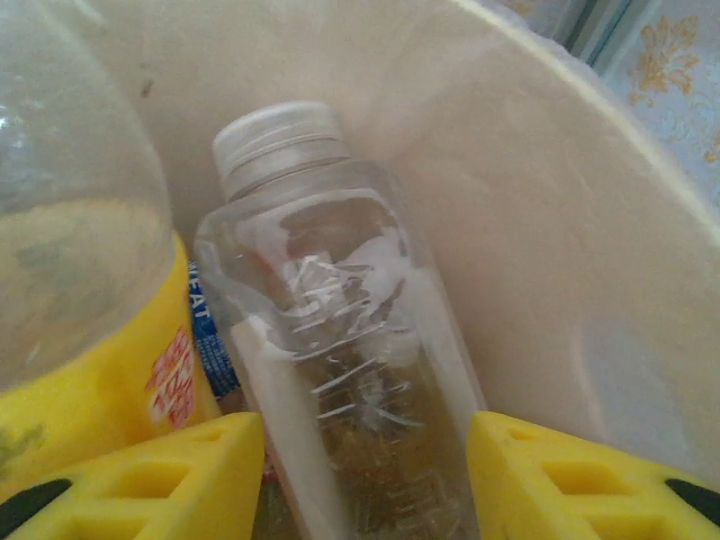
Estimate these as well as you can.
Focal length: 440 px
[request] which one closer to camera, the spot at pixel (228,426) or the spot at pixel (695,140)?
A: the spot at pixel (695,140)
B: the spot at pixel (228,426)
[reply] B: the spot at pixel (228,426)
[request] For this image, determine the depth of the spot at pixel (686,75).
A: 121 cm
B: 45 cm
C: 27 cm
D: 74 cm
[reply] C: 27 cm
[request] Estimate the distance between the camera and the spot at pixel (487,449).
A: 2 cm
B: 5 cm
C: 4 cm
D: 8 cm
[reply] D: 8 cm
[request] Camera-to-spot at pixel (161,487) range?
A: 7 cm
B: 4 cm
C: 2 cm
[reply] A: 7 cm
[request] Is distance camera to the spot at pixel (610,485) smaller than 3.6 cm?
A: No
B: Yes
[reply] A: No
